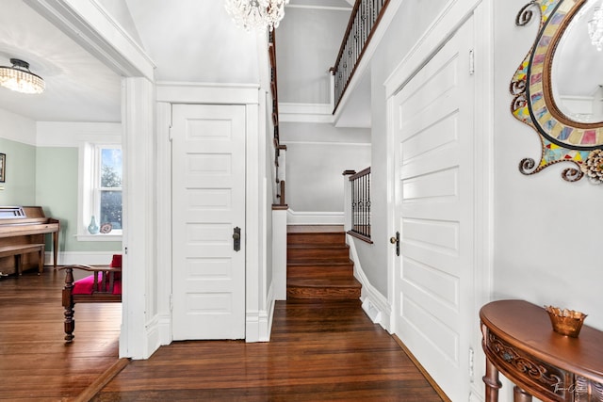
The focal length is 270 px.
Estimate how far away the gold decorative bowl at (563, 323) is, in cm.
77.0
